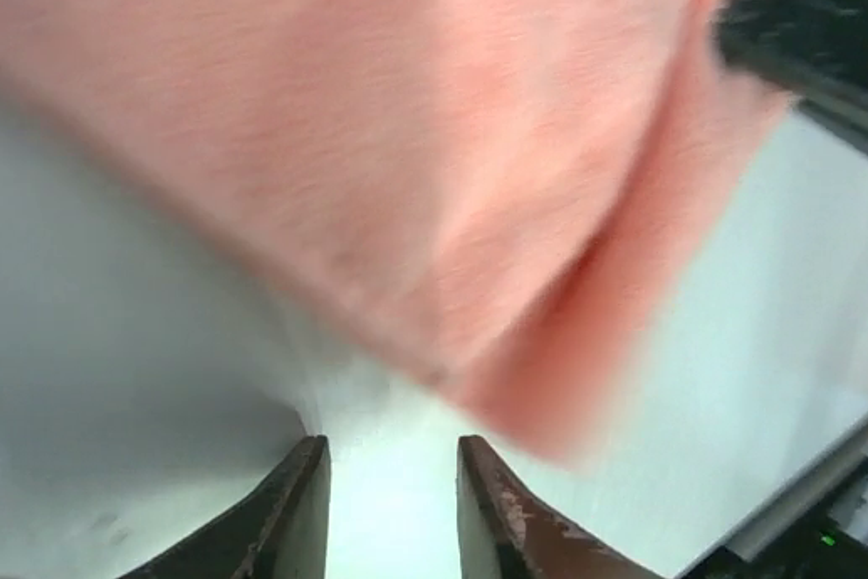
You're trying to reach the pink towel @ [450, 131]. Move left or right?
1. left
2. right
2
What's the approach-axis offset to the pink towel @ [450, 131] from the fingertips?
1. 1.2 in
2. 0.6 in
1
